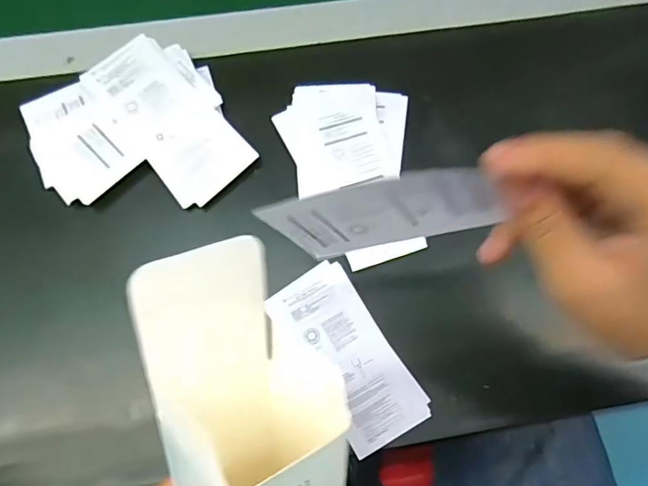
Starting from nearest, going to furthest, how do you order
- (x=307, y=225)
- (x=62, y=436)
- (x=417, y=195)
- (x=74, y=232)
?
(x=417, y=195) → (x=307, y=225) → (x=62, y=436) → (x=74, y=232)

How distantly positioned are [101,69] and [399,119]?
217 millimetres

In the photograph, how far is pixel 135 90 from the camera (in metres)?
0.378

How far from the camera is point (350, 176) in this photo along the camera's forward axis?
0.370 metres

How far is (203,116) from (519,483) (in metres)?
0.415

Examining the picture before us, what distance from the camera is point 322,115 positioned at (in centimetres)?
38.1

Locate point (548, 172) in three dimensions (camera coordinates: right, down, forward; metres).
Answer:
(0.079, -0.025, 0.174)

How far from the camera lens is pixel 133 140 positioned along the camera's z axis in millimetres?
369

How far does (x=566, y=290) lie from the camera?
0.630 feet

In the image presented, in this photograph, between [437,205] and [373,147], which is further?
[373,147]

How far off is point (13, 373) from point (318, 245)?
240mm

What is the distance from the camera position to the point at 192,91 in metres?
0.381

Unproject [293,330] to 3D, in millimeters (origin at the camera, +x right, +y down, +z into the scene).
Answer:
(-20, 60, 338)

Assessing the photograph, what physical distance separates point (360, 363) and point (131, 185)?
0.203 metres

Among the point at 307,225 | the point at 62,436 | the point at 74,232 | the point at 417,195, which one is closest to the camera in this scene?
the point at 417,195

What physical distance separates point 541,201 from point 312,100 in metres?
0.239

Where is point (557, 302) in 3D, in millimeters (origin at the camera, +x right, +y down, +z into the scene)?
(95, 24, 196)

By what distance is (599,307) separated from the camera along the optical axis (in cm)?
18.6

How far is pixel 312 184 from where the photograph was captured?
0.369m

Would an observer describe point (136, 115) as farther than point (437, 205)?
Yes

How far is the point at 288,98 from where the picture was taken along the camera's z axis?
0.393 m

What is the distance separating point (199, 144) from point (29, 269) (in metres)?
0.144

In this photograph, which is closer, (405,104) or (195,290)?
(195,290)
